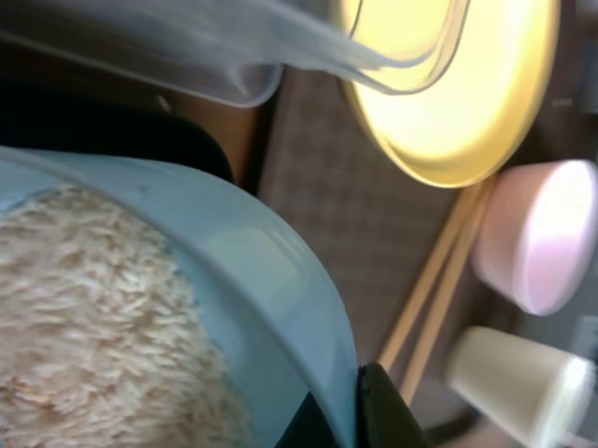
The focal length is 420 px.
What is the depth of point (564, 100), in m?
0.37
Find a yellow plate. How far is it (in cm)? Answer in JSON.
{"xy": [450, 129], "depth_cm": 27.0}
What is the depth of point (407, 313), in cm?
29.0
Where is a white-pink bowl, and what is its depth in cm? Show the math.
Position in the image: (524, 240)
Endpoints: (516, 301), (562, 161)
Size in the image = sqrt((562 - 516)^2 + (301 - 161)^2) = 147 px
Physical size ≈ 10.3 cm
Distance = focal length * physical size / size in the image = 420 * 10.3 / 147 = 29.4 cm
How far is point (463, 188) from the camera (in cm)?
29.9
